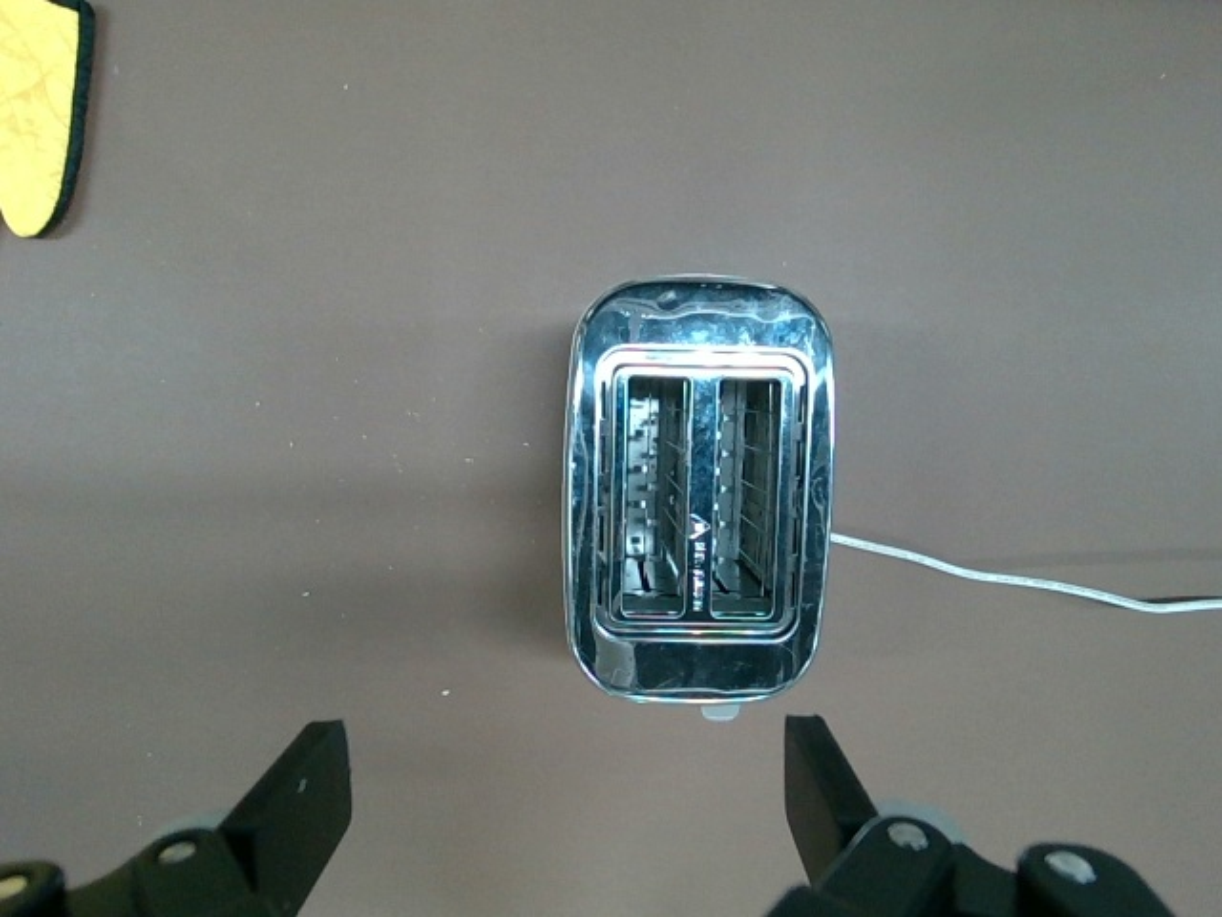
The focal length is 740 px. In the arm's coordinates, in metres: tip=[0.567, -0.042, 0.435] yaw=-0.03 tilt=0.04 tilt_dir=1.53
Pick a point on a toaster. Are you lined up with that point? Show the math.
Toaster: at (699, 507)
Going straight down, the gripper lands at: (592, 532)
Error right in the picture ≈ 0.062 m
Error up in the picture ≈ 0.013 m
Picture right, in the arm's axes = (cos(yaw), sin(yaw)) = (cos(-0.03), sin(-0.03)) = (1.000, -0.030)
Picture up, in the arm's axes = (-sin(yaw), cos(yaw)) = (0.030, 1.000)
Move = error right * picture right + error up * picture up = 0.062 * (1.000, -0.030) + 0.013 * (0.030, 1.000) = (0.062, 0.011) m
Goal = tip + move = (0.567, -0.042) + (0.062, 0.011) = (0.629, -0.031) m
Length of the move = sqrt(0.062^2 + 0.011^2) = 0.063 m
Lined up (within 0.02 m)? 0.063 >= 0.02, so no
